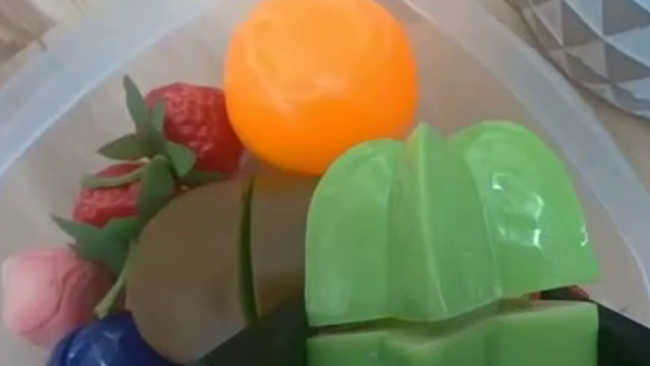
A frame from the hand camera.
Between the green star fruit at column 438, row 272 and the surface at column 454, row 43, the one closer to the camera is the green star fruit at column 438, row 272.
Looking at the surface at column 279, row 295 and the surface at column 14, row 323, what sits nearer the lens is the surface at column 279, row 295.
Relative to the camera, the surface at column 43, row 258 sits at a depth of 15.0 cm.
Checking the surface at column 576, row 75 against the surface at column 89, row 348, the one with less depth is the surface at column 89, row 348.
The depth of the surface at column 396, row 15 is 18.7 cm.
